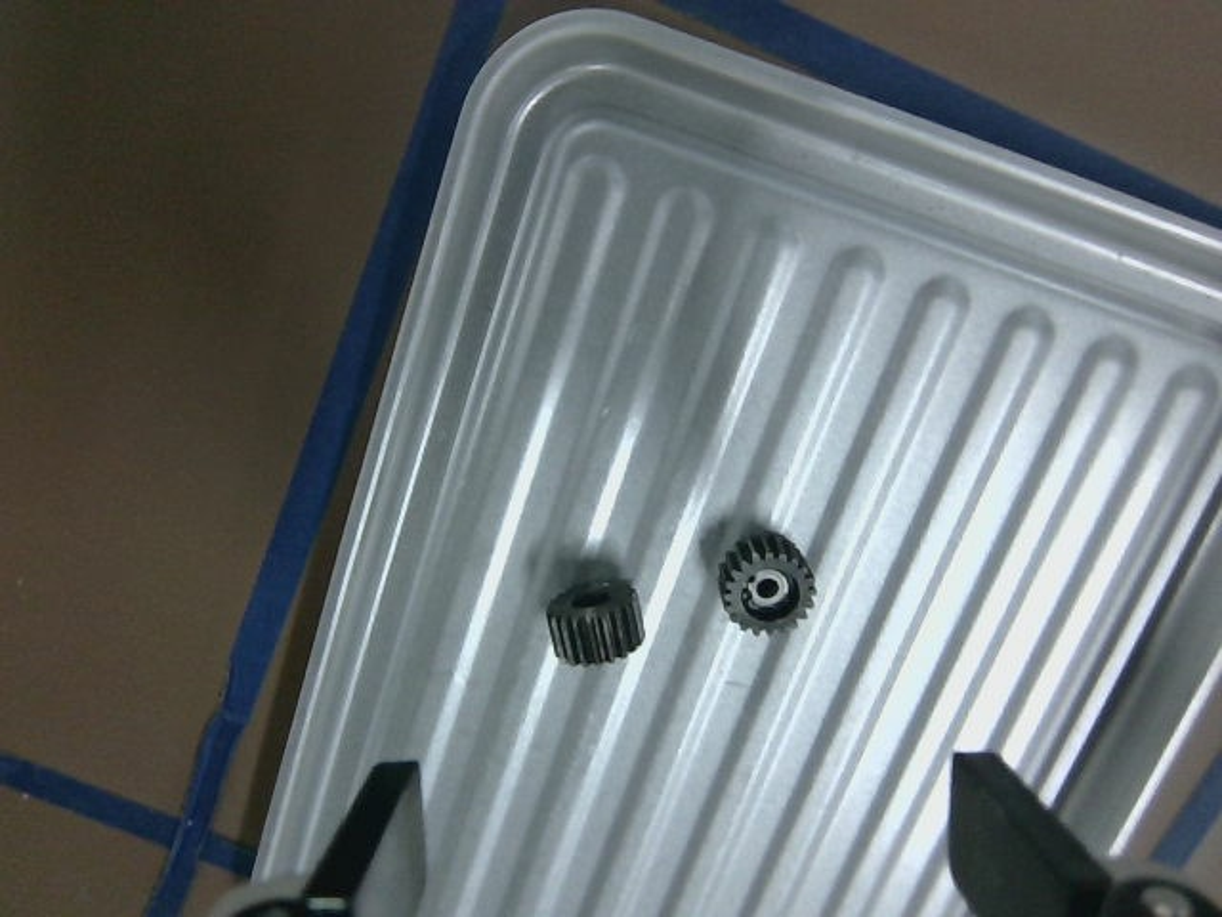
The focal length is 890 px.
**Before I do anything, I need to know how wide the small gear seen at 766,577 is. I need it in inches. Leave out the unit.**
0.8

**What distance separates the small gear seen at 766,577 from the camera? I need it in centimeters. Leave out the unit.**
20.6

